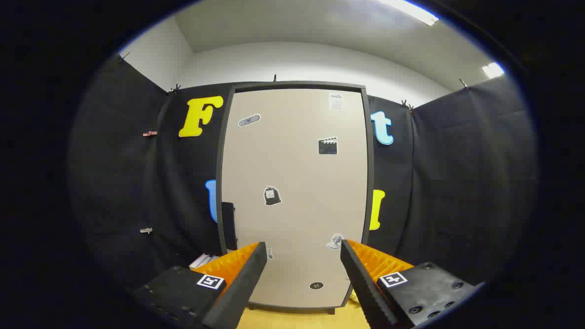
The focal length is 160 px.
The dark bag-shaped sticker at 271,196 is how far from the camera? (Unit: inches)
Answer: Around 14.3 in.
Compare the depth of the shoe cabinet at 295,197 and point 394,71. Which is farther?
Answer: Point 394,71.
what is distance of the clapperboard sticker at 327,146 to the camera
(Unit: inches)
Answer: Around 14.4 in.
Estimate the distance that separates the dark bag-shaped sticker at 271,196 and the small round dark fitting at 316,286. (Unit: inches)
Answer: Around 12.8 in.
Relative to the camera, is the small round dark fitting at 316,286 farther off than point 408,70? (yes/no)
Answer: No.
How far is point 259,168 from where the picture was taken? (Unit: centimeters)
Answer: Around 37.4 cm.
